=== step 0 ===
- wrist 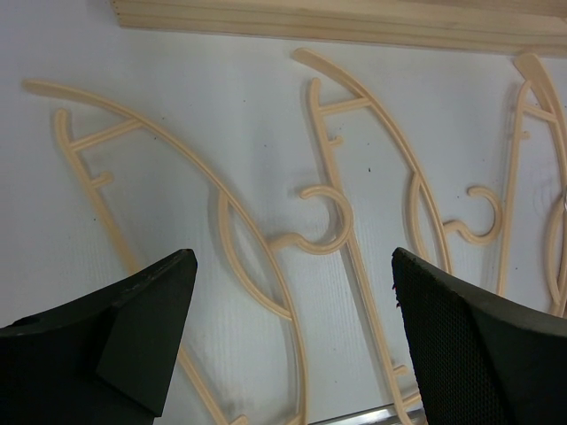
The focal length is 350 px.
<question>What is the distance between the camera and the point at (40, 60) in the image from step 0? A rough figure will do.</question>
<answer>29 cm</answer>
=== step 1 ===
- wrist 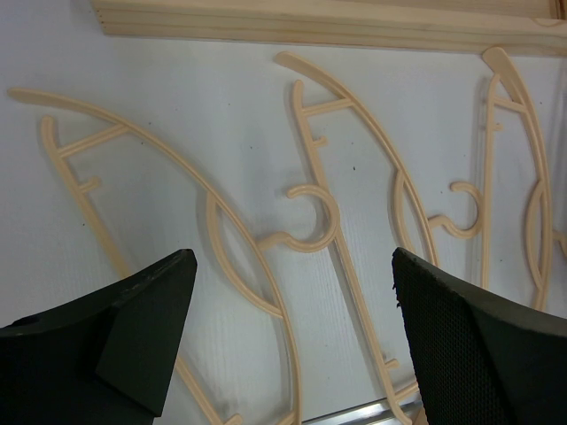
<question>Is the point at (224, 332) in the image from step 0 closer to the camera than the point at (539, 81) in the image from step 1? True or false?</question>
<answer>true</answer>
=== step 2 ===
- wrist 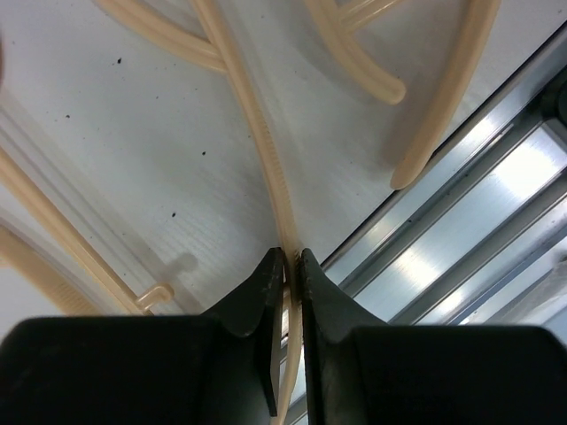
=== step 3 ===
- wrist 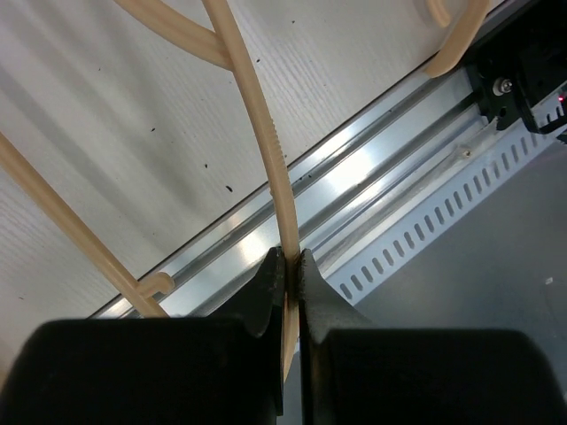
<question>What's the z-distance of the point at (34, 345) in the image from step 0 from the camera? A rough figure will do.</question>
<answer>6 cm</answer>
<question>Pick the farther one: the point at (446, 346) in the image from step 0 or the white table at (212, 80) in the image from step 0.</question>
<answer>the white table at (212, 80) in the image from step 0</answer>
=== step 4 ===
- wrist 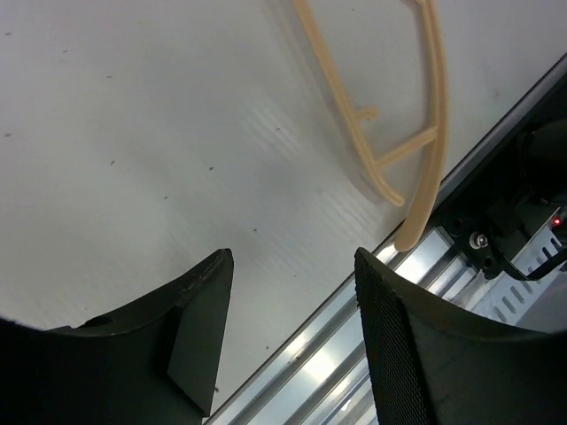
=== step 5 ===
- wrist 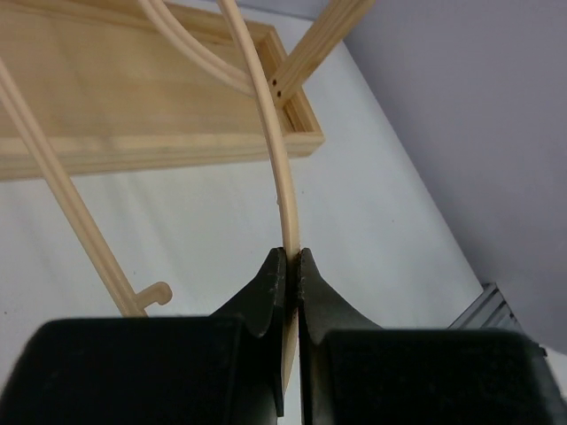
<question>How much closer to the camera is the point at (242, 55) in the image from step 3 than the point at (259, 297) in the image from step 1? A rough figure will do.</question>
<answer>22 cm</answer>
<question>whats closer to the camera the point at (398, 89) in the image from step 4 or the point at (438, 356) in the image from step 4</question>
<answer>the point at (438, 356) in the image from step 4</answer>
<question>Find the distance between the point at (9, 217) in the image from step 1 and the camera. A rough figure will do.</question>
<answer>28 cm</answer>
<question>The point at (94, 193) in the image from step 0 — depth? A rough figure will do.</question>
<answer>29 cm</answer>
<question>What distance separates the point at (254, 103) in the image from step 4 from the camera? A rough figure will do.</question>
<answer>22 cm</answer>
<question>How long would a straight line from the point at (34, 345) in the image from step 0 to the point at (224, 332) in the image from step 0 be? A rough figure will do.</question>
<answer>27 cm</answer>
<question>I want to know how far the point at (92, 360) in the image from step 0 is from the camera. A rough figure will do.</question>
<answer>8 cm</answer>
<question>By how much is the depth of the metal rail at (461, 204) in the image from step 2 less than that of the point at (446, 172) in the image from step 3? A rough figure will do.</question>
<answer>13 cm</answer>
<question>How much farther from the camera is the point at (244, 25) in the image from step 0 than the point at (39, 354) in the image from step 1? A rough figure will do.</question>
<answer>25 cm</answer>
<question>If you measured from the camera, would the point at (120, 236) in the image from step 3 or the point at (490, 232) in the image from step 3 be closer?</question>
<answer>the point at (120, 236) in the image from step 3</answer>
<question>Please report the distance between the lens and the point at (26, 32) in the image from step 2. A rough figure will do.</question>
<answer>14 cm</answer>
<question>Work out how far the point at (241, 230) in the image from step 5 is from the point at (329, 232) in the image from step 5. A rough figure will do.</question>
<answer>15 cm</answer>
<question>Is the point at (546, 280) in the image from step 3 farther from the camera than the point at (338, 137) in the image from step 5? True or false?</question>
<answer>false</answer>
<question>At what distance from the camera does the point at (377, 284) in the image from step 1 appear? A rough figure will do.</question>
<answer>36 cm</answer>
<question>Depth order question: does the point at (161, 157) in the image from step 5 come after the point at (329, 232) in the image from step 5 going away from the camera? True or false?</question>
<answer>false</answer>
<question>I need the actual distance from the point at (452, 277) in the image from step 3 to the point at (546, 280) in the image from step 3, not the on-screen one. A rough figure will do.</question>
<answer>13 cm</answer>
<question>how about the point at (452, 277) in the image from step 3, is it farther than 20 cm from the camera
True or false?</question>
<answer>true</answer>
